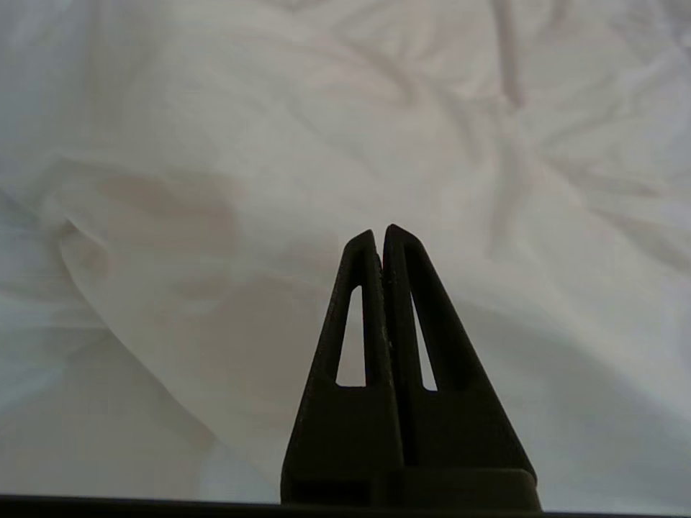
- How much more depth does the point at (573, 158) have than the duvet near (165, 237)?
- 7.1 cm
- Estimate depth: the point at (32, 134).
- 18.0 cm
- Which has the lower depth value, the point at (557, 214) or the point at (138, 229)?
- the point at (138, 229)
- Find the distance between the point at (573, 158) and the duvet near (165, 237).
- 20.0 cm
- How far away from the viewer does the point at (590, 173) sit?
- 24.8 cm
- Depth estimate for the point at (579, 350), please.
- 19.6 cm
